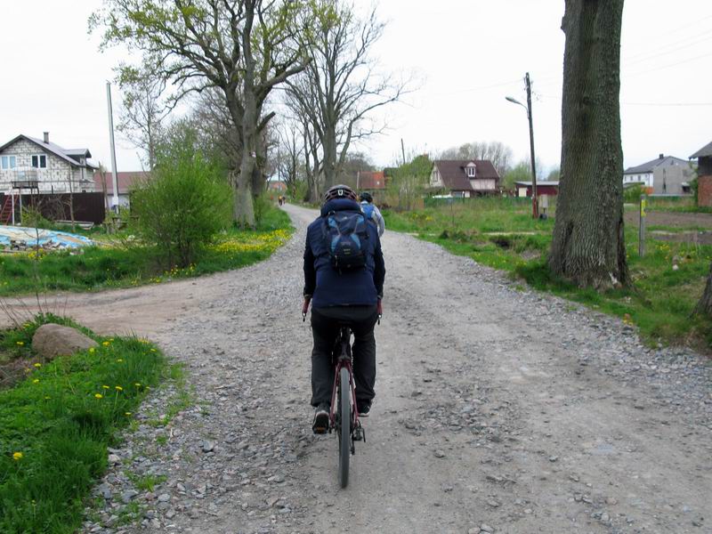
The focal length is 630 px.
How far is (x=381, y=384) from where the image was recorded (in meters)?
6.46

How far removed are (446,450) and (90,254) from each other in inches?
652

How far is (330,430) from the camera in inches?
177

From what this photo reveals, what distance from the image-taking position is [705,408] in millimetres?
5543

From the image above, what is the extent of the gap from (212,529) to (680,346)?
232 inches

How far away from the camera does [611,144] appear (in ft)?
36.0

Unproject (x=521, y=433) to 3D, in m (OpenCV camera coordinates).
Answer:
(1.34, 1.35, 5.06)

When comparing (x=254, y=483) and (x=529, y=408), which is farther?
(x=529, y=408)

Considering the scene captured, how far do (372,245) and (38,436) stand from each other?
2859 millimetres

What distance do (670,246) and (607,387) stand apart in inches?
437

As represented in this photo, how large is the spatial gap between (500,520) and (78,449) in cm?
289

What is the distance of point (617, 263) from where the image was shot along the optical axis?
433 inches

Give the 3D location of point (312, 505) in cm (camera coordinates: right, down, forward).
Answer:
(-28, 152, 400)

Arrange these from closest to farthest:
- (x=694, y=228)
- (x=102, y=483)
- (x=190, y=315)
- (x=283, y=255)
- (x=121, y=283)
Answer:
(x=102, y=483) < (x=190, y=315) < (x=121, y=283) < (x=283, y=255) < (x=694, y=228)

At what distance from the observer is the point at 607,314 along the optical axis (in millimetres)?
9383

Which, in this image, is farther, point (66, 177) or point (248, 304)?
point (66, 177)

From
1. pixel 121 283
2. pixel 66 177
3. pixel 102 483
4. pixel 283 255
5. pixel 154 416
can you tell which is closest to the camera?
pixel 102 483

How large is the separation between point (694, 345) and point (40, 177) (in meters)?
65.4

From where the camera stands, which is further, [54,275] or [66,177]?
[66,177]

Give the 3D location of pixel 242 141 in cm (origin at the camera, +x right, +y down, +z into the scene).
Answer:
(-559, -616, 3081)

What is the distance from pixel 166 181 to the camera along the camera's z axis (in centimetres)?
1617

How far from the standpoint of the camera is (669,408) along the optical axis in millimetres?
5578

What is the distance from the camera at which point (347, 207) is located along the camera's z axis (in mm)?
4594
